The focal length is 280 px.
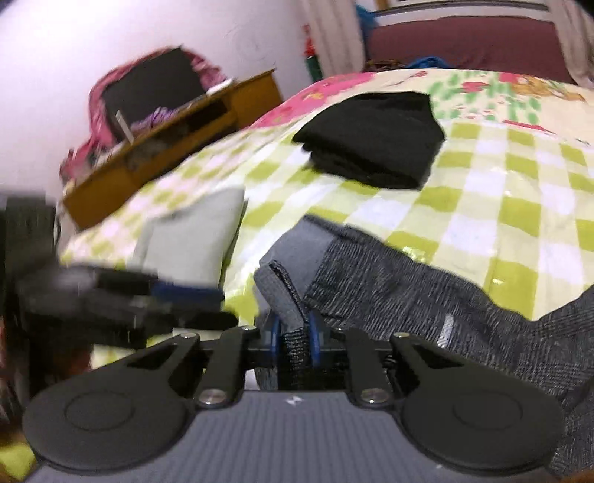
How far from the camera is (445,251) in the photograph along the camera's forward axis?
242 mm

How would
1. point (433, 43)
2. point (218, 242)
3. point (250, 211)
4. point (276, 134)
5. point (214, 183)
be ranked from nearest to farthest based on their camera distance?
1. point (218, 242)
2. point (250, 211)
3. point (214, 183)
4. point (276, 134)
5. point (433, 43)

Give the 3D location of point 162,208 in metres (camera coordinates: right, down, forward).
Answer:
(-0.321, -0.103, 0.619)

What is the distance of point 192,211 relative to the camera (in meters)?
0.443

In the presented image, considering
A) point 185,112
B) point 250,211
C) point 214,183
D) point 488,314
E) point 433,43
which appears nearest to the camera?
point 488,314

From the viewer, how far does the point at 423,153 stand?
0.356 meters

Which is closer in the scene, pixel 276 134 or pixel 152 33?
pixel 276 134

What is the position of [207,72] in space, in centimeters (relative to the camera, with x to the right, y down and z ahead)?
(-57.7, -118.9, 150.2)

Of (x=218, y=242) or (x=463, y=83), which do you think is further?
(x=463, y=83)

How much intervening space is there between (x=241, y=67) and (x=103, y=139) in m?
1.171

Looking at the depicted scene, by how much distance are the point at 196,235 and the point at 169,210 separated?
0.268 m

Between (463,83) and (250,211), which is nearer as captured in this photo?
(250,211)

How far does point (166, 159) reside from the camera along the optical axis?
119.9 centimetres

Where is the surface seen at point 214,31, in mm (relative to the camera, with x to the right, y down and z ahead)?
(-578, -1584, 1478)

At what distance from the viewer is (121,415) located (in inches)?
1.65

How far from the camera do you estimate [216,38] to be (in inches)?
59.47

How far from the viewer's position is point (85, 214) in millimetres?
1008

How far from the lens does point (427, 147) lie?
368 millimetres

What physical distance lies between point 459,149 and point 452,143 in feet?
0.099

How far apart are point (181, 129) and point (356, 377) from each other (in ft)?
4.962

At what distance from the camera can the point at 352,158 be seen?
1.237 feet

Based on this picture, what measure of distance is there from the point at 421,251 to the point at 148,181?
1.272 meters

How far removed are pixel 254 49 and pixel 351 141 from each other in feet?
6.629
